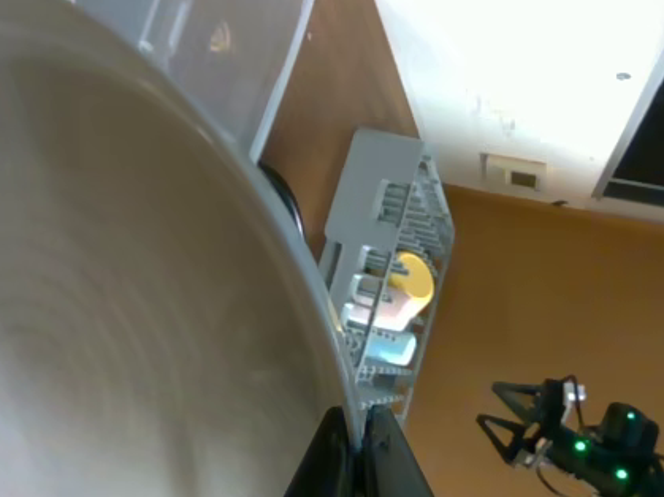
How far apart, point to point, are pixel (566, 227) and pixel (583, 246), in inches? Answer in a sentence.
In the real scene, pixel (566, 227) and pixel (583, 246) are separated by 2.2 in, point to point.
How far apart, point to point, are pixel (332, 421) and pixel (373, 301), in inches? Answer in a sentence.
In the real scene, pixel (332, 421) and pixel (373, 301) are separated by 23.8 in, point to point.
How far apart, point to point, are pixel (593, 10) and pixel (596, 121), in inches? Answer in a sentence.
In the real scene, pixel (593, 10) and pixel (596, 121) are separated by 10.4 in, point to point.
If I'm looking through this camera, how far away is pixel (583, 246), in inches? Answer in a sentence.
The estimated depth of pixel (583, 246) from the camera is 43.9 in.
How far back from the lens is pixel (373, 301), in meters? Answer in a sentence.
Seen from the camera, pixel (373, 301) lies at a depth of 0.685 m.
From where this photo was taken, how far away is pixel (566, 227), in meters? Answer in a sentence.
Seen from the camera, pixel (566, 227) lies at a depth of 1.133 m.
